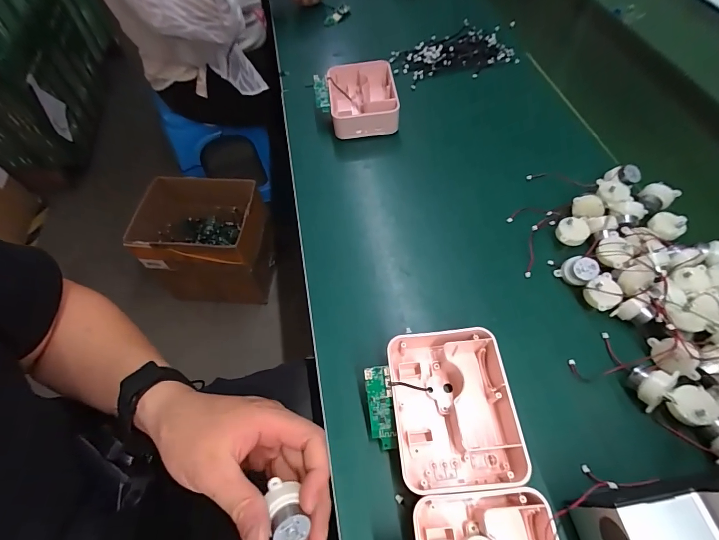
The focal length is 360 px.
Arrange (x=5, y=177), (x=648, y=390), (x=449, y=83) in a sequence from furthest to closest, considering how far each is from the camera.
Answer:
(x=5, y=177) > (x=449, y=83) > (x=648, y=390)

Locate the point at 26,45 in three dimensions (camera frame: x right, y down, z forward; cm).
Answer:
(-112.8, -76.0, 121.9)

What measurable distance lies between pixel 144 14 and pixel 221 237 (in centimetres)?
60.0

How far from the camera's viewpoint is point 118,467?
10.67 inches

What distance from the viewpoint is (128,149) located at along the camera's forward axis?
4.537ft

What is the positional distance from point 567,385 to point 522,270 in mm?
127

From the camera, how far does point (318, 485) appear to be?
0.235m

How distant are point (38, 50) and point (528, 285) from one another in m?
1.736

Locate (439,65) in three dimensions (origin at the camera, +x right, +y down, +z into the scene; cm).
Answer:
(13.6, -34.7, 61.0)

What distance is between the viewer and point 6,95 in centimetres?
113.9

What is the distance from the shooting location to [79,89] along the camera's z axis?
1446 millimetres

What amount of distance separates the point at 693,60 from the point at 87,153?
73.64 inches

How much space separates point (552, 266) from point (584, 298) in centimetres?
5.2

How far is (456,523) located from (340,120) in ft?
1.584

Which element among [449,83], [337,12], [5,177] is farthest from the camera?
[5,177]

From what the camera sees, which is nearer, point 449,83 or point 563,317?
point 563,317

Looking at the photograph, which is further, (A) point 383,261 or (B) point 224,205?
(B) point 224,205

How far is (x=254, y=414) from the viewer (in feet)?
0.848

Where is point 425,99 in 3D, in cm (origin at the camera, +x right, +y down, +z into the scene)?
(10.7, -27.6, 58.3)

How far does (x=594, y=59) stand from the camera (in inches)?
40.93

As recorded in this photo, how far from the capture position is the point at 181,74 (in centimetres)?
88.5

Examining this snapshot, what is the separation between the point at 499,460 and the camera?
0.310m

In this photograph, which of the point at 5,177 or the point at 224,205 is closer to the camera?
the point at 224,205
